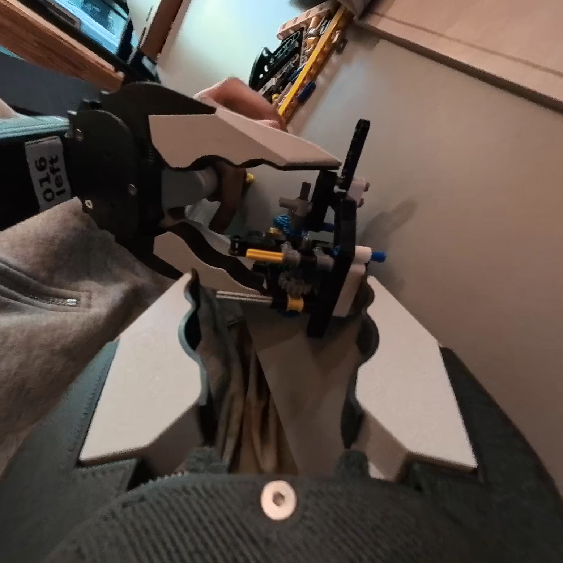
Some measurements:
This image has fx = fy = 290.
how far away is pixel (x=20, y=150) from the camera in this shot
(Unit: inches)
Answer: Estimated at 5.8 in.
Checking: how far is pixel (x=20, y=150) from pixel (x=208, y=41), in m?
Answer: Close to 0.403 m.
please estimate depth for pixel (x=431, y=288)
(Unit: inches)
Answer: I'd say 5.2 in.
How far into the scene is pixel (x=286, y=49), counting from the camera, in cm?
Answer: 25.8 cm from the camera.
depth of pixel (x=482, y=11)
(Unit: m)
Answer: 0.146 m from the camera.
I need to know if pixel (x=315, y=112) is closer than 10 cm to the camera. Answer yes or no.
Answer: No
